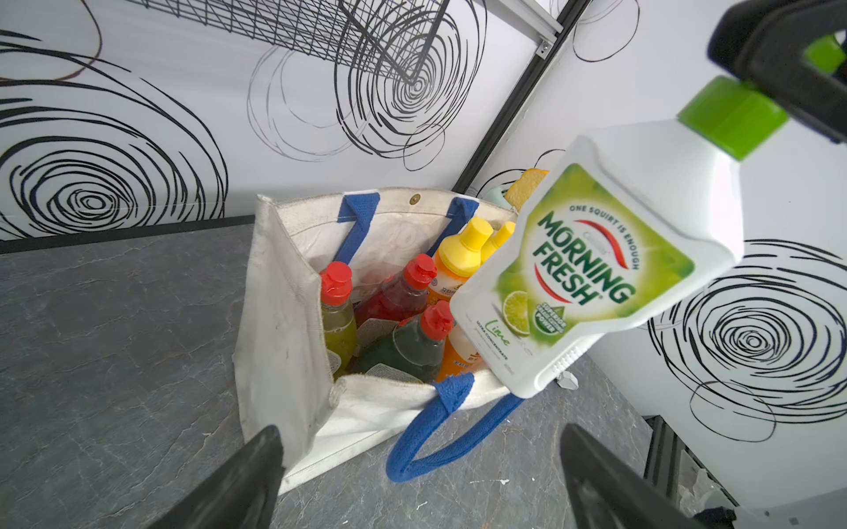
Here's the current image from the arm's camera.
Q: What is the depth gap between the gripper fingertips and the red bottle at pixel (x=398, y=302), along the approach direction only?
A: It's 202 millimetres.
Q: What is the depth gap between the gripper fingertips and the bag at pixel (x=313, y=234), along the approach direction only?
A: It's 173 millimetres.
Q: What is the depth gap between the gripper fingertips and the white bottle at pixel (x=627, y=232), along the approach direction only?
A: It's 69 millimetres.
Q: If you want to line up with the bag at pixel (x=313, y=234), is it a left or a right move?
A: Looks like left.
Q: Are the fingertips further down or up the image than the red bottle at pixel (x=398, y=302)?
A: The fingertips are further down in the image.
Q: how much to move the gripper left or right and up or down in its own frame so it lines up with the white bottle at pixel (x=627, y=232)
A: It's 98 millimetres to the right and 39 millimetres up.
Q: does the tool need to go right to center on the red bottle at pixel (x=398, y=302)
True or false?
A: false
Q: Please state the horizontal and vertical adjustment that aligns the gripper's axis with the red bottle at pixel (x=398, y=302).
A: The in-plane displacement from the gripper axis to the red bottle at pixel (x=398, y=302) amounts to 23 millimetres to the left and 84 millimetres down.
